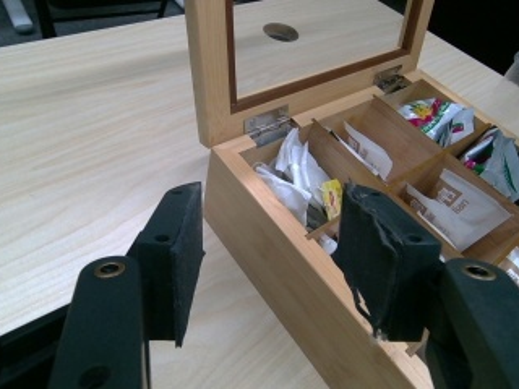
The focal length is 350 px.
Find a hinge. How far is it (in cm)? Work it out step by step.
Pixel: (268, 125)
Edges: (264, 112), (274, 140)
Size in pixels = sqrt((274 - 264)^2 + (140 - 112)^2) = 30 px
Physical size ≈ 1.9 cm
Distance = focal length * physical size / size in pixels = 350 * 1.9 / 30 = 22.2 cm
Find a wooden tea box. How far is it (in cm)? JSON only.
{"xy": [307, 59], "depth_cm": 43.8}
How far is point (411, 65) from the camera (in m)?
0.31
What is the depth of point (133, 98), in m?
0.34
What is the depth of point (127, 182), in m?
0.28
